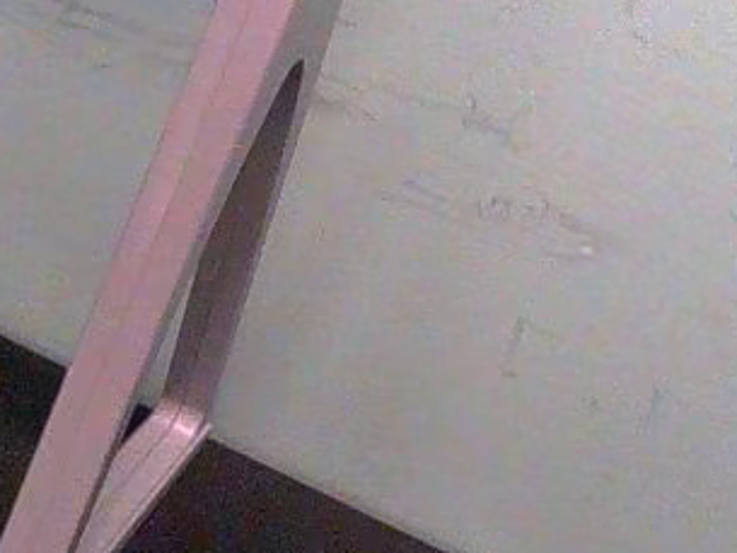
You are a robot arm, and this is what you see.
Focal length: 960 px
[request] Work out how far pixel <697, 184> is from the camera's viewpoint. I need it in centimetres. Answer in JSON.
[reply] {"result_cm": 38.3}
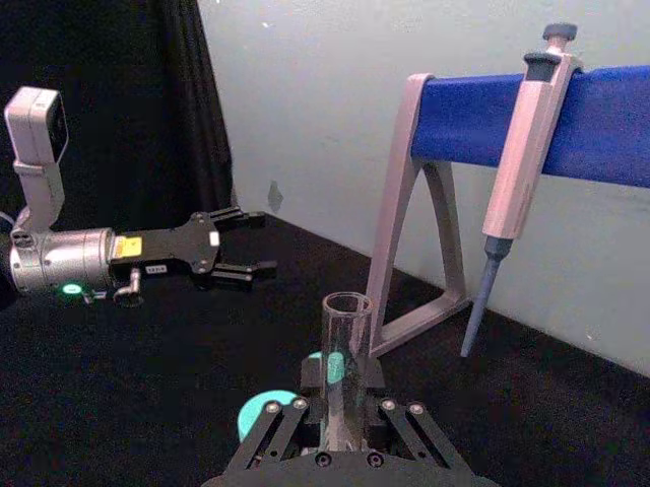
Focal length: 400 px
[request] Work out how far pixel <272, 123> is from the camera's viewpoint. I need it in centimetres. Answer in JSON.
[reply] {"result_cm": 79.1}
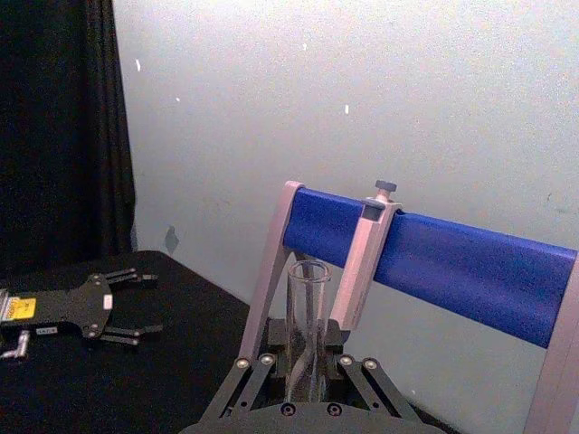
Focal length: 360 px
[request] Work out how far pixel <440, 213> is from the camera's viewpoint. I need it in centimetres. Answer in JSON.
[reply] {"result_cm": 40.6}
